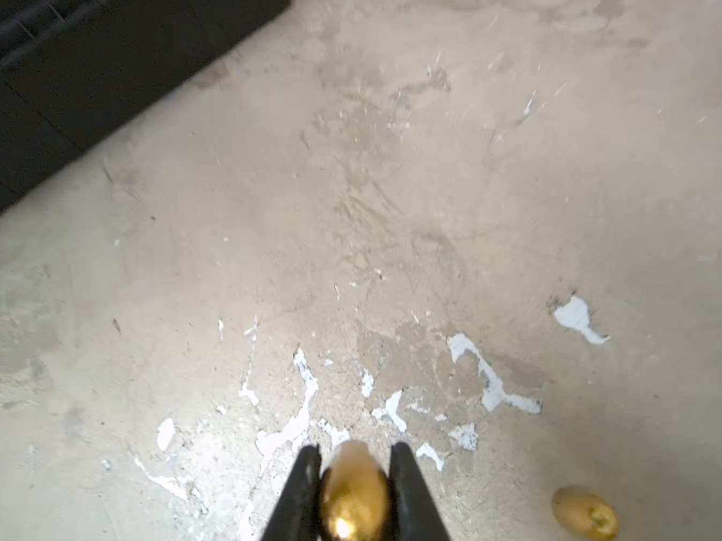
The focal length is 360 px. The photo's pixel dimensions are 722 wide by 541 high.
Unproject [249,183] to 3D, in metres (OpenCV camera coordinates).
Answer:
(-0.099, -0.072, 0.315)

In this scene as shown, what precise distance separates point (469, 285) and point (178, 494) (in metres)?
0.224

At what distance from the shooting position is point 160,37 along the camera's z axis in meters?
0.333

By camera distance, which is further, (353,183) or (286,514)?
(353,183)

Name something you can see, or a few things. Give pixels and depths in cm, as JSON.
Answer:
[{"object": "worn beige tabletop", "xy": [450, 189], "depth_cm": 28.2}, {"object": "rounded gold cap", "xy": [353, 507], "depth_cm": 7.4}]

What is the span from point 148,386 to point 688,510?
32.4 cm

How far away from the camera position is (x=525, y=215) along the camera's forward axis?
264 mm

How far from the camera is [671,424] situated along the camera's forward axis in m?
0.204

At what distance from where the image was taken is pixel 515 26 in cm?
34.3

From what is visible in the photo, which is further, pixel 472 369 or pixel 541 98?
pixel 541 98

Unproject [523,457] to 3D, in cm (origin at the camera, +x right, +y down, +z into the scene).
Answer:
(9.0, 9.7, 20.7)

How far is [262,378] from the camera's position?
0.803 feet

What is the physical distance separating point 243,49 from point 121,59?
0.405 feet

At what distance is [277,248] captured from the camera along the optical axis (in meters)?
0.284

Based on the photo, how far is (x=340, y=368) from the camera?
0.240m

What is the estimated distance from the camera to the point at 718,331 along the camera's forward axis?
0.218 meters

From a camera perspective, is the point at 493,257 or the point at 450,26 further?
the point at 450,26

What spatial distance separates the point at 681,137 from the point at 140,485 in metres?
0.439
